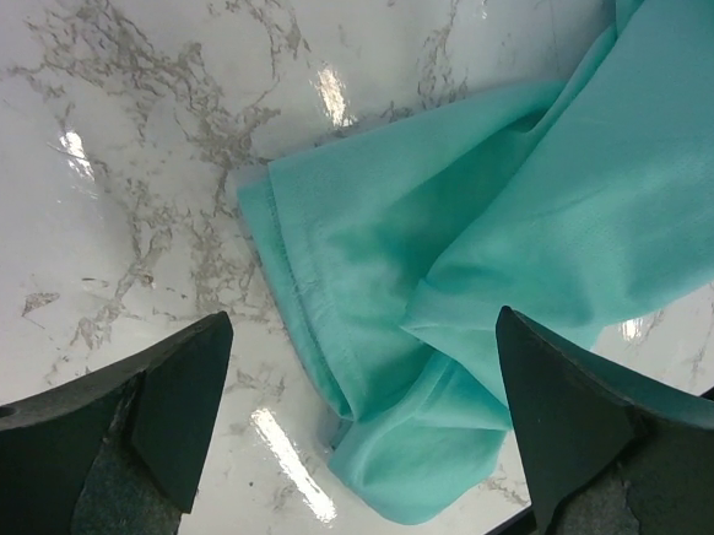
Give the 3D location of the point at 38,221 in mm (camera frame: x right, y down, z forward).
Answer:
(-112, -16, 169)

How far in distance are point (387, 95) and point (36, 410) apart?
0.162 metres

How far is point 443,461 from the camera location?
0.262 metres

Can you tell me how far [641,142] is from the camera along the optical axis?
16.7cm

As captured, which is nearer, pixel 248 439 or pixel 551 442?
pixel 551 442

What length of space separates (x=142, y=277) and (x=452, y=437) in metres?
0.174

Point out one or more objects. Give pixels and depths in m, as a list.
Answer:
- marble tabletop (126, 128): 0.167 m
- teal-green t-shirt (482, 250): 0.190 m

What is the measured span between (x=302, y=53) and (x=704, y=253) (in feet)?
0.536

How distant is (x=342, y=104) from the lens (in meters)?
0.190

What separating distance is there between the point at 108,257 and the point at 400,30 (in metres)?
0.142

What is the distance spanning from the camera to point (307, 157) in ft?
0.602

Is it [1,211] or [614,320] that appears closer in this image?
[1,211]

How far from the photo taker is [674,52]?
176mm

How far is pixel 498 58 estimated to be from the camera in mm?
204

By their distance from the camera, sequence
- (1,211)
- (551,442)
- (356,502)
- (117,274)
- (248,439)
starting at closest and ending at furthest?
1. (551,442)
2. (1,211)
3. (117,274)
4. (248,439)
5. (356,502)

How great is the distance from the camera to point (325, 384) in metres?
0.235

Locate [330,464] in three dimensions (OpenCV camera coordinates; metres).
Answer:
(-0.014, 0.104, 0.254)

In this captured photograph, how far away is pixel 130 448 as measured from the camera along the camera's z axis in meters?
0.088
